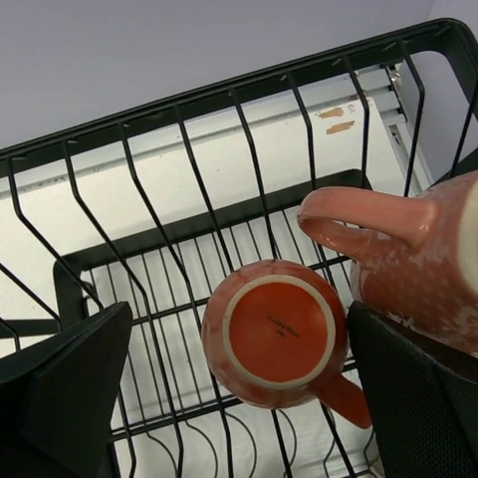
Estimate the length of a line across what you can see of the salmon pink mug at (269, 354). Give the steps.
Real size ~ 4.9 cm
Edges: (212, 369), (347, 336)
Apparent size = sqrt((347 - 212)**2 + (369 - 336)**2) = 139 px
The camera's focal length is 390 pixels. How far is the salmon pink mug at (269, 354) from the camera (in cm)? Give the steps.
Depth = focal length * real size / apparent size = 390 * 4.9 / 139 = 13.7 cm
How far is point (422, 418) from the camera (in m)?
0.086
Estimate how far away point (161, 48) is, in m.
0.331
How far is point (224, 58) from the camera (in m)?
0.362
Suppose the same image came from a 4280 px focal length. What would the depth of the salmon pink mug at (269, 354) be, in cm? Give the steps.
Depth = focal length * real size / apparent size = 4280 * 4.9 / 139 = 150.9 cm
